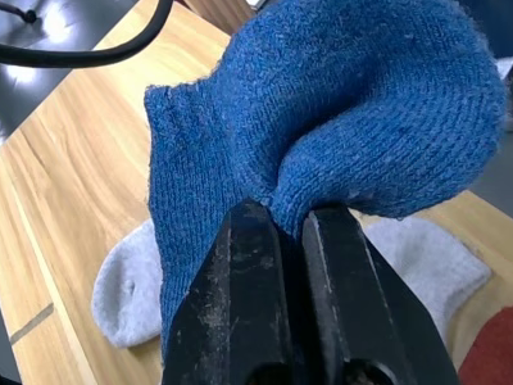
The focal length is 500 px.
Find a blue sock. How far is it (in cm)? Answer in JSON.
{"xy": [358, 95], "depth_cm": 9.5}
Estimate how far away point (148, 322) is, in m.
0.308
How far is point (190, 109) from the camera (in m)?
0.119
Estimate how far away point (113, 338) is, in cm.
31.5
